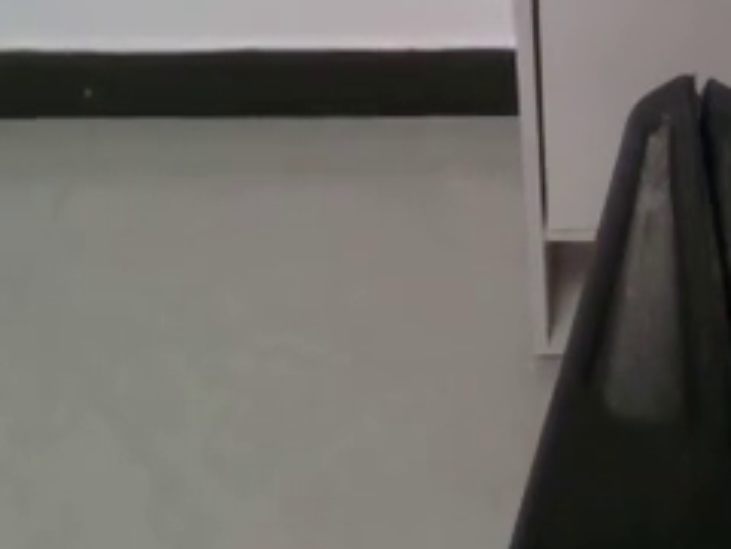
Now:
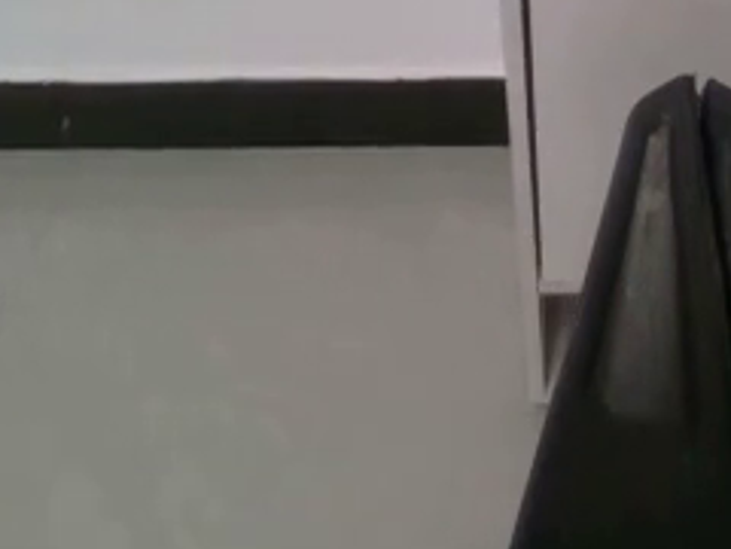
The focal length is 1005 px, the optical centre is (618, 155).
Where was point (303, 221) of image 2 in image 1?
[316, 185]
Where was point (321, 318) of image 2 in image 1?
[335, 275]
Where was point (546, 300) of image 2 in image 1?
[552, 248]
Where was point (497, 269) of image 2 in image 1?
[506, 229]
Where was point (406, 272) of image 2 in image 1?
[416, 233]
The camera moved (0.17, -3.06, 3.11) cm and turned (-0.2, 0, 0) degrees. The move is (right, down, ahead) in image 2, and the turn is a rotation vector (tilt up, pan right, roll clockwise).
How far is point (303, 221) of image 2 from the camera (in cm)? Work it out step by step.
Match in image 1: (316, 185)
Lens distortion: small
Without the rotation = (316, 185) rotated by (0.2, 0, 0) degrees = (316, 181)
Shift in y = 181 − 221 = -40 px
Pixels from centre = 181 − 155 = 26 px
Depth = (focal length × move down − pixels from centre × move ahead) / shift = (1005 × (-3.06) − 26 × 3.11) / (-40) = (-3075.3 − 80.86) / (-40) = -3156.16 / (-40) = 78.9 cm
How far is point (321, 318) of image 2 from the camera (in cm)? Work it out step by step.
Match in image 1: (335, 275)
Lens distortion: small
Without the rotation = (335, 275) rotated by (0.2, 0, 0) degrees = (335, 271)
Shift in y = 271 − 318 = -47 px
Pixels from centre = 271 − 155 = 116 px
Depth = (focal length × move down − pixels from centre × move ahead) / shift = (1005 × (-3.06) − 116 × 3.11) / (-47) = (-3075.3 − 360.76) / (-47) = -3436.06 / (-47) = 73.1 cm
